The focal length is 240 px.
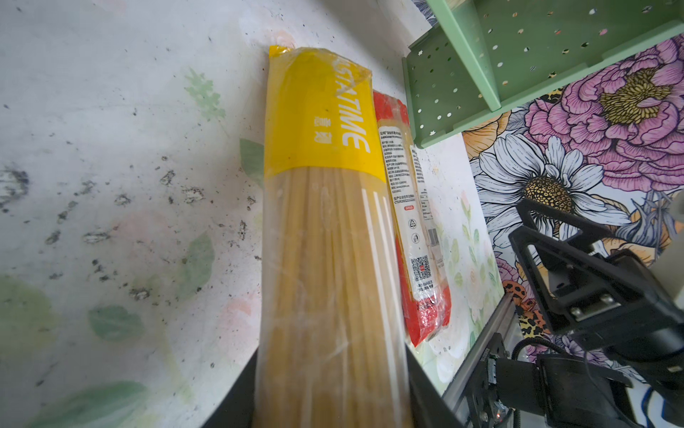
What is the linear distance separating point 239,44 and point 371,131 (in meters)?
0.14

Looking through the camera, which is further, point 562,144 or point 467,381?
point 562,144

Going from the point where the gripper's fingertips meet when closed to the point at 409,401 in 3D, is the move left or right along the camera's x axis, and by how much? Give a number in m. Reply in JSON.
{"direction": "right", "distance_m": 0.021}

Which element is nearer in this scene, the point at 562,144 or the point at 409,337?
the point at 409,337

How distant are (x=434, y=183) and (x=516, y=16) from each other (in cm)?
24.0

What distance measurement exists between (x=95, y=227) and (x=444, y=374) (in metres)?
0.38

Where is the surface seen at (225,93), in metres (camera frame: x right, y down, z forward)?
(-0.081, -0.079, 0.181)

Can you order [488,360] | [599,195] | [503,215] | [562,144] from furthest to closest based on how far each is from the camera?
1. [503,215]
2. [562,144]
3. [599,195]
4. [488,360]

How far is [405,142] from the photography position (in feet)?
1.01

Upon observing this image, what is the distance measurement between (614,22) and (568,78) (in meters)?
0.06

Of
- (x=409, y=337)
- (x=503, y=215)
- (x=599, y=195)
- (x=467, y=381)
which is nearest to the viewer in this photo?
(x=409, y=337)

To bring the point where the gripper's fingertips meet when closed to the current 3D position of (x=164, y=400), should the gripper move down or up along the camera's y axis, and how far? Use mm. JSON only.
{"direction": "down", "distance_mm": 40}

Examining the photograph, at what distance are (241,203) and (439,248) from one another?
25.4cm

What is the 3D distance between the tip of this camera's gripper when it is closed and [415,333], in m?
0.21

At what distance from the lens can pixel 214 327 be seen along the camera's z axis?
0.14 metres

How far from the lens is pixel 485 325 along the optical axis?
456 mm

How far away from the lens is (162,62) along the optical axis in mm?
154

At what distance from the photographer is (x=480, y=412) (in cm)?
33.9

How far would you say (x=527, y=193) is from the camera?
0.61 meters

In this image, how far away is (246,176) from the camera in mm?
178

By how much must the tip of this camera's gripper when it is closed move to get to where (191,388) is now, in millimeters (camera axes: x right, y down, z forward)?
(-75, 40, 34)

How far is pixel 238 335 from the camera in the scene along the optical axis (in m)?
0.15

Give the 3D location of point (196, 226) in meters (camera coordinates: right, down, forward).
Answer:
(-0.083, 0.012, 0.147)

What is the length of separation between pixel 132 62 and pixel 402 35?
49.7 centimetres

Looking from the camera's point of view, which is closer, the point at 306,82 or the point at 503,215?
the point at 306,82

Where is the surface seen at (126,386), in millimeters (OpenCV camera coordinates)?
(-96, 78, 111)

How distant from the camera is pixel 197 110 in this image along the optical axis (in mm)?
163
